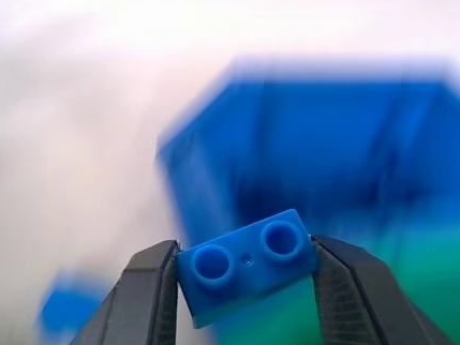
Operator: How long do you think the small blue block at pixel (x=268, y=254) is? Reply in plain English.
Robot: Best guess, 31 mm.
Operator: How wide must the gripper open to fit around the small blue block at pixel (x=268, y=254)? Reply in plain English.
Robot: Something like 15 mm.
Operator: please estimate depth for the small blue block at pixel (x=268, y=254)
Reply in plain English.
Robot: Maybe 93 mm.
